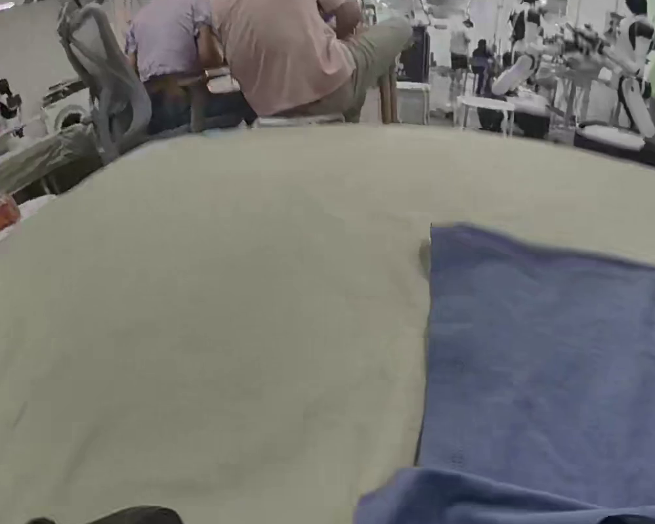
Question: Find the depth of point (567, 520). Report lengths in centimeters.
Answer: 10.7 cm.

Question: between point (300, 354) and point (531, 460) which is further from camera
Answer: Point (300, 354).

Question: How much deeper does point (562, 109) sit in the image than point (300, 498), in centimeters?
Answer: 298.4 cm.

